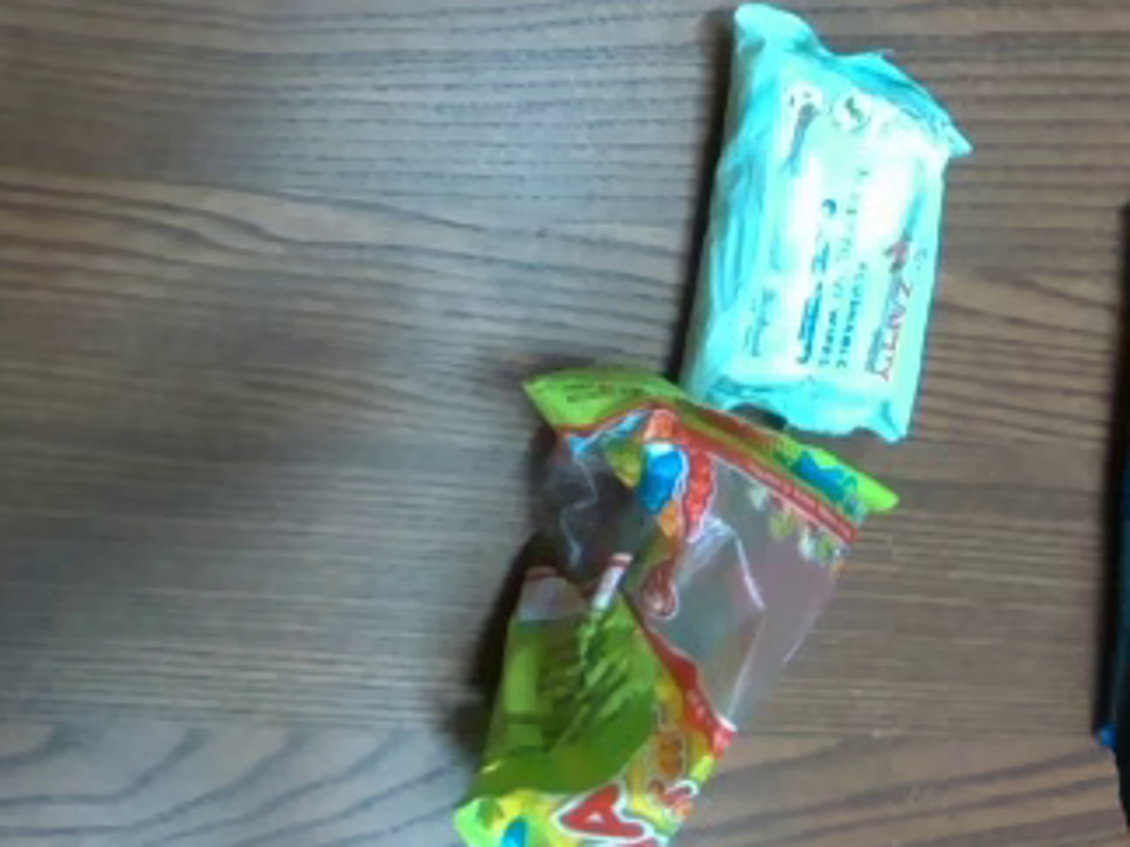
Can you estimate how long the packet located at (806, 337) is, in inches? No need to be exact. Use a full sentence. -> In the real world, the longest dimension of the packet located at (806, 337) is about 4 inches.
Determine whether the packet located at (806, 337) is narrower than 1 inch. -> No
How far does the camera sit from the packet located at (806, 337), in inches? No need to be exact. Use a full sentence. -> The distance between the camera and the packet located at (806, 337) comes out to 13 inches.
